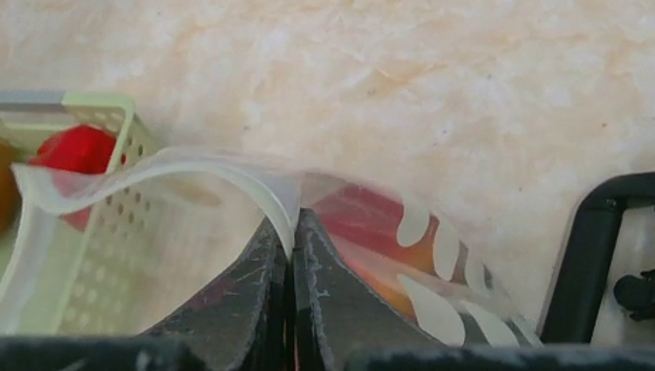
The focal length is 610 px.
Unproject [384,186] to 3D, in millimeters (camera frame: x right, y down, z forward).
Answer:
(39, 0, 428)

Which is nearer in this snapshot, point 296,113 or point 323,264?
point 323,264

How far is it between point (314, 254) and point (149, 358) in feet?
0.260

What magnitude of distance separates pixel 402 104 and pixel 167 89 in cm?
20.3

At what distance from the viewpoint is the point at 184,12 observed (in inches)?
21.64

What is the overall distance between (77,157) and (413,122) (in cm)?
23.8

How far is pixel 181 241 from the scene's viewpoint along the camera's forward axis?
448mm

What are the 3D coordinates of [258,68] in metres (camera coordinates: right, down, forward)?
(-0.058, -0.097, 0.500)

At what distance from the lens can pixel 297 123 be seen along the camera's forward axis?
468mm

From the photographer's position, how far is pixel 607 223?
35.9 centimetres

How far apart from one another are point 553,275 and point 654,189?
0.076 metres

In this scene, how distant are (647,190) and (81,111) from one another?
14.46 inches

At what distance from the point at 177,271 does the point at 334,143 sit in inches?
5.73

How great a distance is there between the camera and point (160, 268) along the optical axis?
1.453 feet

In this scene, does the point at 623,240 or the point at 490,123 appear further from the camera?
the point at 490,123

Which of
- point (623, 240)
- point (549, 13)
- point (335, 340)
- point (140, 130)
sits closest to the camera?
point (335, 340)

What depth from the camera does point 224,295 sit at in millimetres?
93

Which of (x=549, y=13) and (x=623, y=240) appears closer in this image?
(x=623, y=240)

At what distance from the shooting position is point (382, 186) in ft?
1.403

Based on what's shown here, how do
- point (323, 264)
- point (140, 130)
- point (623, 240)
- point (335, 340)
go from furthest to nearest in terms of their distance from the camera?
point (140, 130) > point (623, 240) > point (323, 264) > point (335, 340)

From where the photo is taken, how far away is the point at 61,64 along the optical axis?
0.562 meters

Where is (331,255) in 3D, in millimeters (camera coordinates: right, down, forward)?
(1, 13, 113)

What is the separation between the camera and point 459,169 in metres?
0.420
